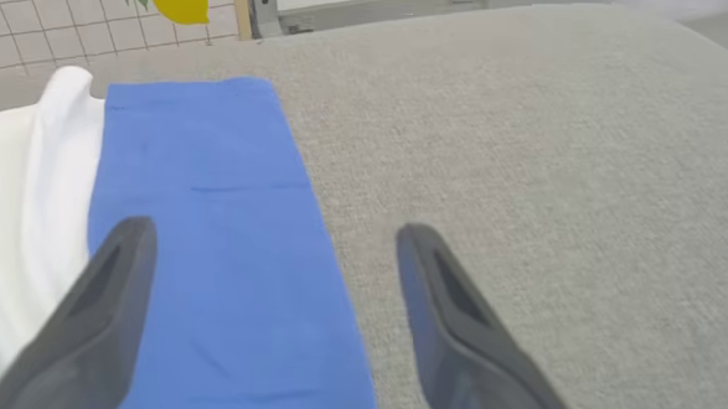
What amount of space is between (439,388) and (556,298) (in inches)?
7.15

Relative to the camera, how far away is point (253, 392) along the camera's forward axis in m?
0.21

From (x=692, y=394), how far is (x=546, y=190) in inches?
4.19

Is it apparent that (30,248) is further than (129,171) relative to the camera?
No

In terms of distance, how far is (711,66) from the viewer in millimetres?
408

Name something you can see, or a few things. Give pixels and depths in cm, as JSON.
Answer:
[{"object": "blue sleeve", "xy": [216, 258], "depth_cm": 25.7}]

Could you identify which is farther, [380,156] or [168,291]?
[380,156]

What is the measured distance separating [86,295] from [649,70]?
0.39m

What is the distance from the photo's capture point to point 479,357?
0.08m

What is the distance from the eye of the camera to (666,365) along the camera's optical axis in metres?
0.24

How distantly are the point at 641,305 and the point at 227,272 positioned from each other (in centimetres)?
16.1

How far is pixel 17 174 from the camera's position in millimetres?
302

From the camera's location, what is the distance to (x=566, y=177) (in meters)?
0.31

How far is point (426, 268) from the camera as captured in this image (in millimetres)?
98

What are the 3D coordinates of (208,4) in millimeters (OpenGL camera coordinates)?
(-226, 297, -880)

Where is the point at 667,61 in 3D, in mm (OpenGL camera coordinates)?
(184, 88, -408)

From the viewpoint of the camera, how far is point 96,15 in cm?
84.9

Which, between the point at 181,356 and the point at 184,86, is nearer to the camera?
the point at 181,356
